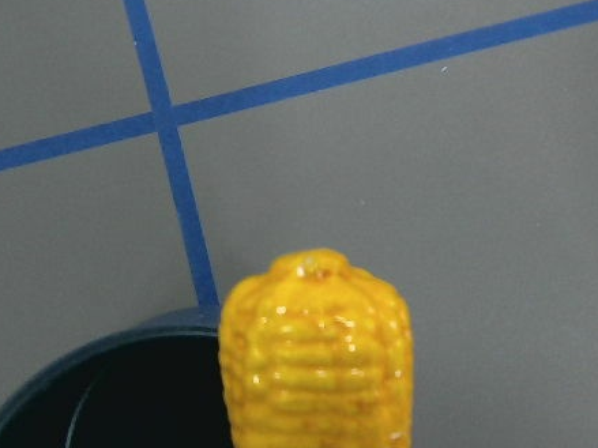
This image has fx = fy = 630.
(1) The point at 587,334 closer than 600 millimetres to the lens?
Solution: Yep
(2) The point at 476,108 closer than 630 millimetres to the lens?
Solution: Yep
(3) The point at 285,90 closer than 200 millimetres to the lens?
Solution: Nope
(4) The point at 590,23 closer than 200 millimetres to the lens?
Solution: Nope
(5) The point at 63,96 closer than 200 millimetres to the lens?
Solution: Nope
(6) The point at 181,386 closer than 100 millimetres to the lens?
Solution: Nope
